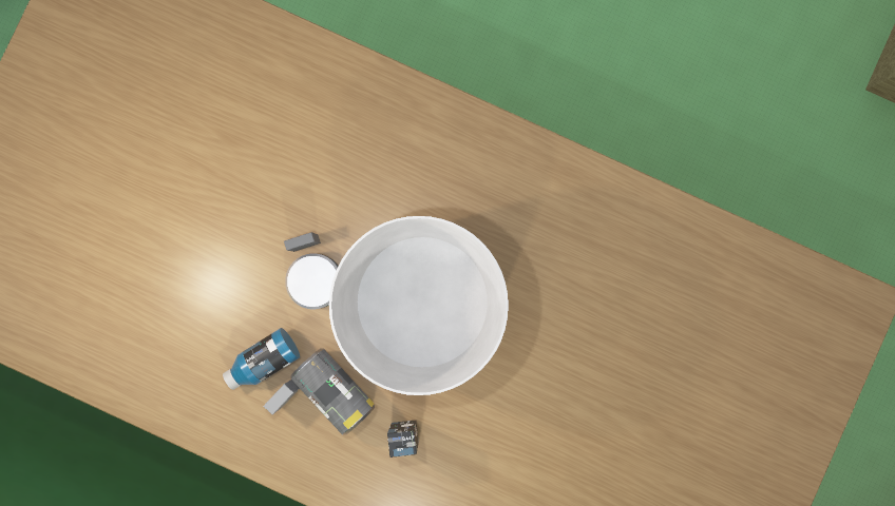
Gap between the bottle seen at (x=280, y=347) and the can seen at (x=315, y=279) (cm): 4.4 centimetres
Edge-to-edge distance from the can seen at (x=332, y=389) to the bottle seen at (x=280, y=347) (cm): 1.1 centimetres
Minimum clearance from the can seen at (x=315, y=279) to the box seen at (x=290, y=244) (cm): 1.2 centimetres
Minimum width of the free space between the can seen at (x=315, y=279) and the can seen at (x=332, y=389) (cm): 6.0 centimetres
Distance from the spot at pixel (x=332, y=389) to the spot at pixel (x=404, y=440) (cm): 12.9 centimetres
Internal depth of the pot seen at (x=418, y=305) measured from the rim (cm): 15.7 centimetres
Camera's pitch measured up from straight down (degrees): 2°
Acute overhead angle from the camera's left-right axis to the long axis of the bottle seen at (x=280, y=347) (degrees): 32°
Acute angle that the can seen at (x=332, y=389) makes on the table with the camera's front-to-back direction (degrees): 43°
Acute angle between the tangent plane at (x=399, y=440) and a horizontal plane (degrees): 0°
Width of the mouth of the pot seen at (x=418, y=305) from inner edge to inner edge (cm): 23.6 centimetres
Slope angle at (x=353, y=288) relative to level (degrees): 81°
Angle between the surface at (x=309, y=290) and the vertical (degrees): 90°
